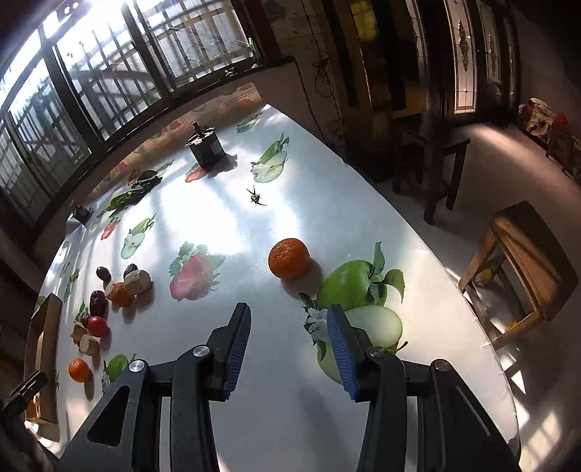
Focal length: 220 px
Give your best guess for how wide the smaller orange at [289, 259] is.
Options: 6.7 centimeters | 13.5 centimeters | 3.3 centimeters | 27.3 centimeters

3.3 centimeters

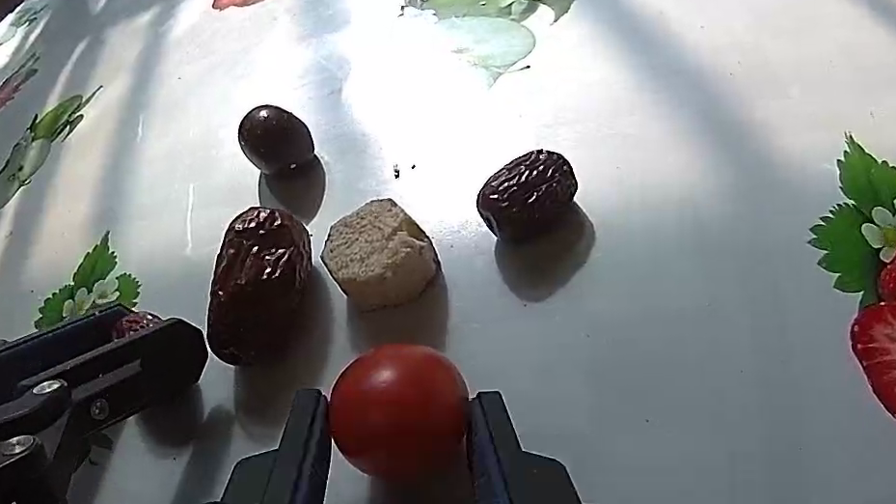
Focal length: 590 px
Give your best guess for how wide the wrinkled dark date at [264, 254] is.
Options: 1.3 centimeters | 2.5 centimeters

2.5 centimeters

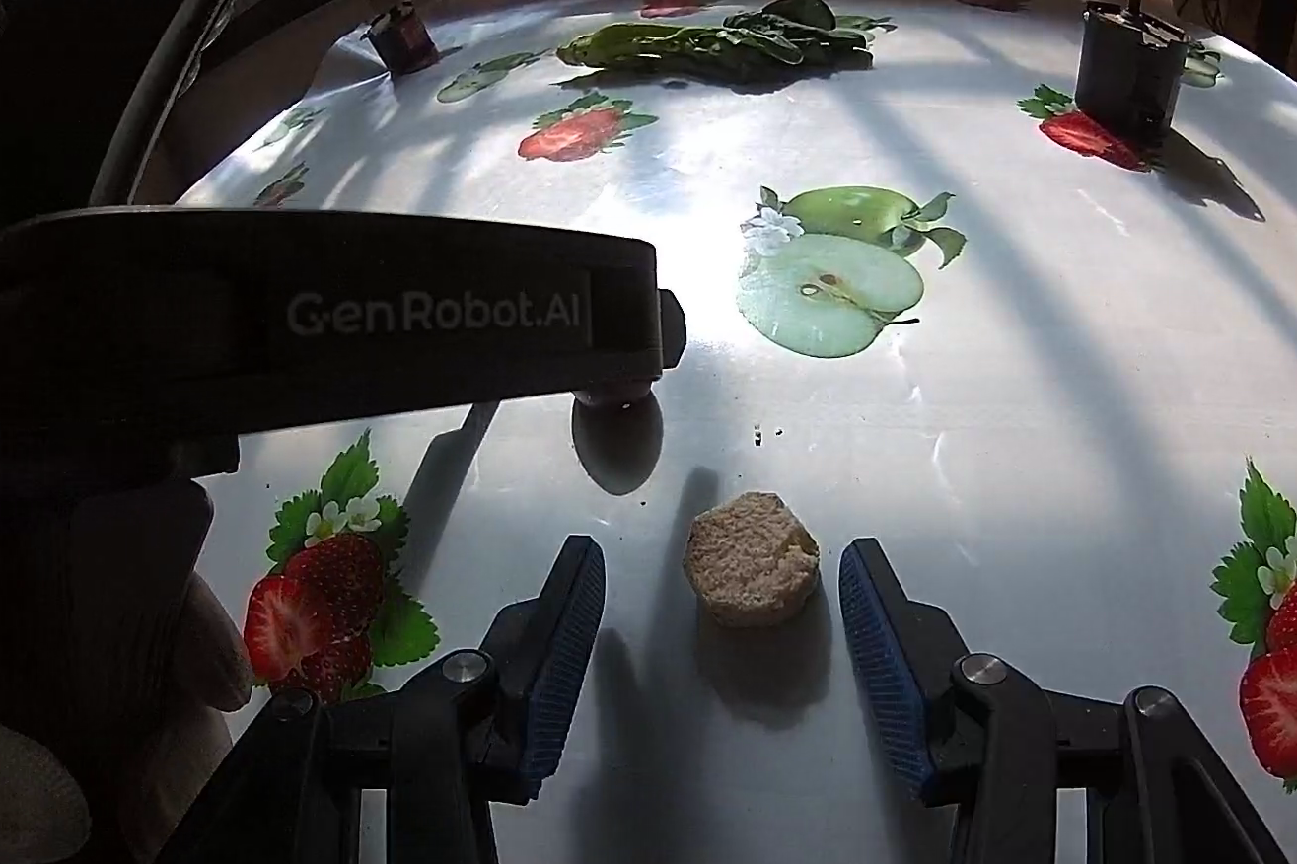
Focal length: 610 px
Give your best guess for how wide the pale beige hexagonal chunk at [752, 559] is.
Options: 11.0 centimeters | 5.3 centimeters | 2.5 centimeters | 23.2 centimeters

2.5 centimeters

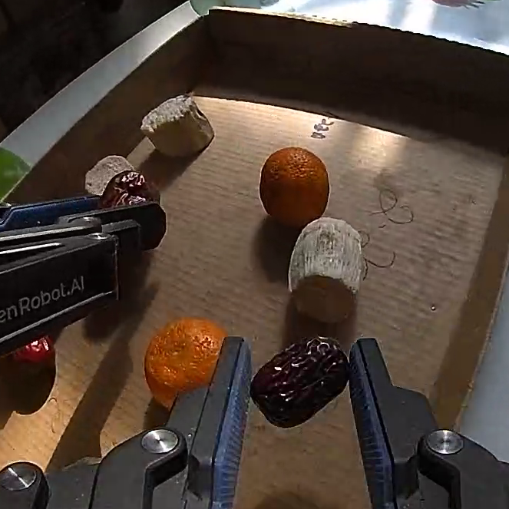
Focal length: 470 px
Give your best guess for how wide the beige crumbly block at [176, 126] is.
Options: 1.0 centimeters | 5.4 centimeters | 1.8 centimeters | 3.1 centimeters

3.1 centimeters

